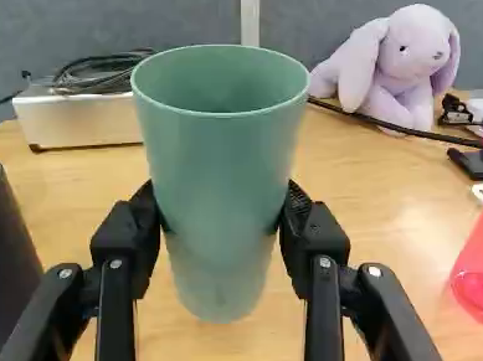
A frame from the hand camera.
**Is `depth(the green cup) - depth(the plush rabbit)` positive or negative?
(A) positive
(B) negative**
B

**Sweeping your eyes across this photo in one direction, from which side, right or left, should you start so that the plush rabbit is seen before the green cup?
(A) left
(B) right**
B

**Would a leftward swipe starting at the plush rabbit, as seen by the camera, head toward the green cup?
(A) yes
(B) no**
A

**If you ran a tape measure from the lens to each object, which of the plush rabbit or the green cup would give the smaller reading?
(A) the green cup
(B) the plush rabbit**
A

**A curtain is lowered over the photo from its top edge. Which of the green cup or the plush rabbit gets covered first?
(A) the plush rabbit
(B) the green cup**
A

